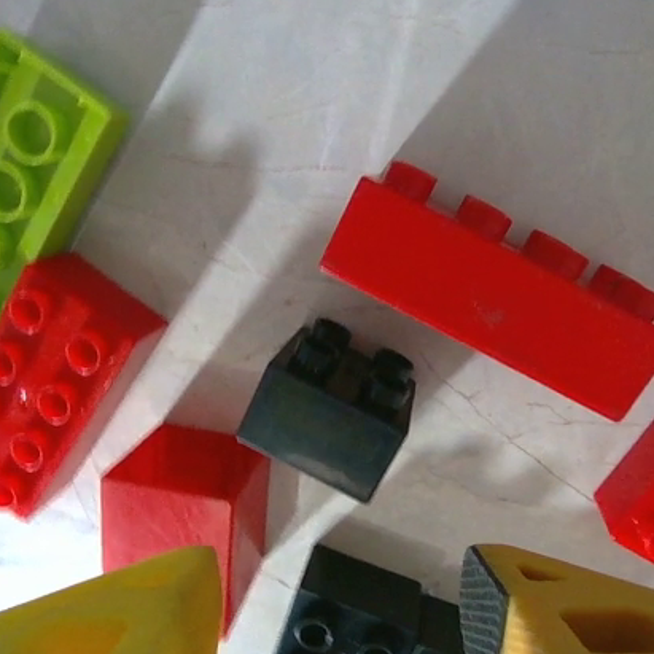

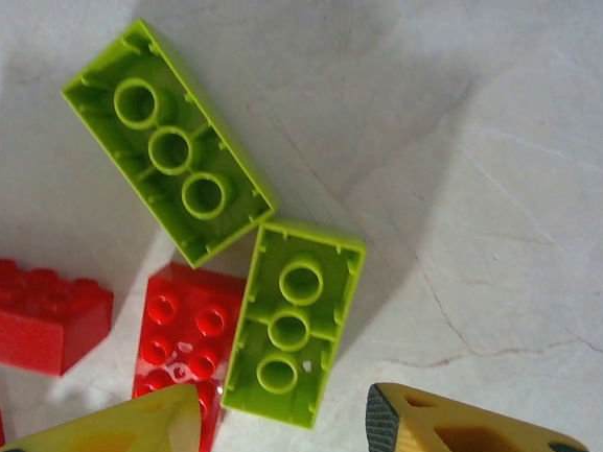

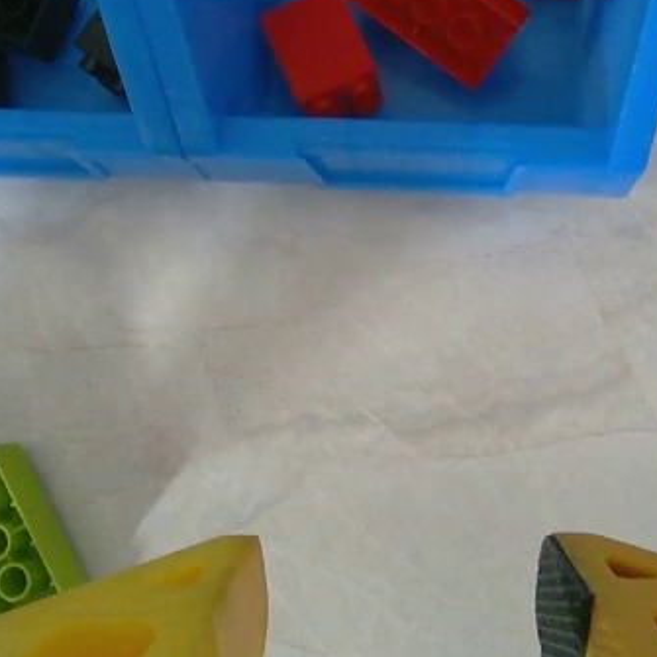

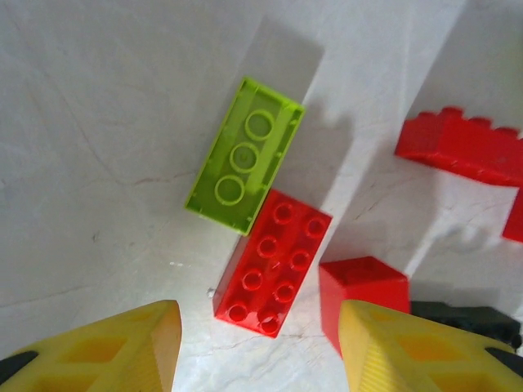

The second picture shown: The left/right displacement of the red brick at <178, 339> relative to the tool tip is 0.03 m left.
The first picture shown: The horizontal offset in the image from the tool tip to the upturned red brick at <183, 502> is 0.03 m left.
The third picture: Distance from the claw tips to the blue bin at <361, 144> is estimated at 0.18 m.
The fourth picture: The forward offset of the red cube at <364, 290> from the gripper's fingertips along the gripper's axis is 0.04 m.
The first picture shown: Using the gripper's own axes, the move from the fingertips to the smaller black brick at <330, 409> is 0.00 m left, 0.01 m up and 0.04 m forward.
